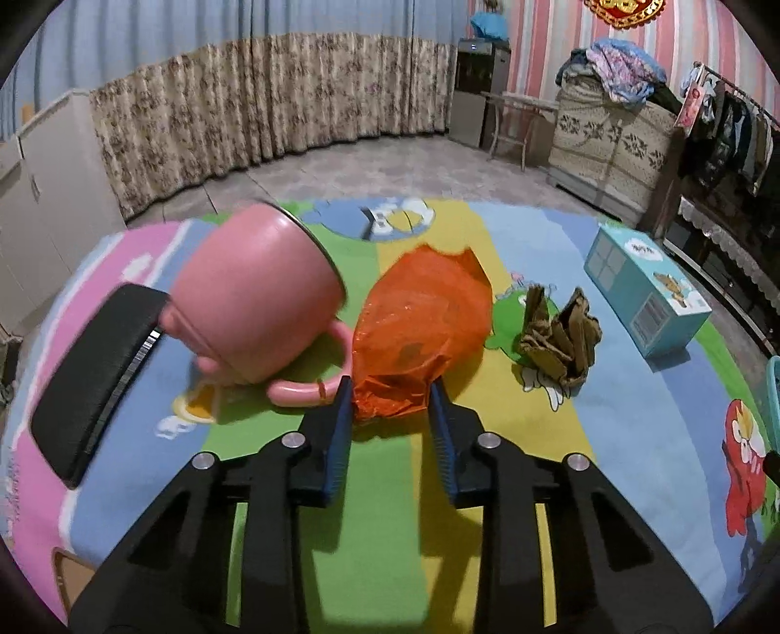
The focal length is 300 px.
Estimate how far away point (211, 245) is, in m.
0.11
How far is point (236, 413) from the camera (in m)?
0.13
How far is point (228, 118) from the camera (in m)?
1.44
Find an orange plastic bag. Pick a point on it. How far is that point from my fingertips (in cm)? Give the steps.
Where the fingertips would meet: at (389, 388), depth ≈ 13.1 cm
Orange plastic bag: at (423, 320), depth ≈ 12.8 cm
Forward = object depth − fingertip depth = 12.8 − 13.1 = -0.3 cm
Right of the fingertips ≈ 1.5 cm
Down from the fingertips ≈ -3.0 cm
Total distance = √(forward² + right² + down²) = √((-0.3)² + 1.5² + (-3.0)²) = 3.4 cm
